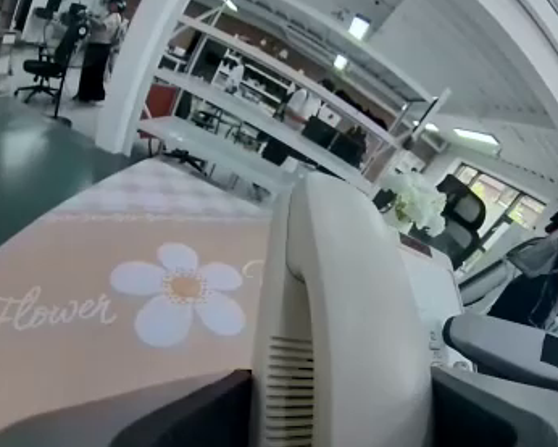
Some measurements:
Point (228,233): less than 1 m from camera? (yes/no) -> yes
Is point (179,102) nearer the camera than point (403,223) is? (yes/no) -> no
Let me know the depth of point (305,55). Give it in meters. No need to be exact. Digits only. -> 5.1
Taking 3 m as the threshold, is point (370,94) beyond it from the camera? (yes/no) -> yes
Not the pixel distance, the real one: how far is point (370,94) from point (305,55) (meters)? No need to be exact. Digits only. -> 1.8
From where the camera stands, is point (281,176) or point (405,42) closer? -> point (281,176)
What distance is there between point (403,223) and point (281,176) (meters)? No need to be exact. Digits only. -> 1.9
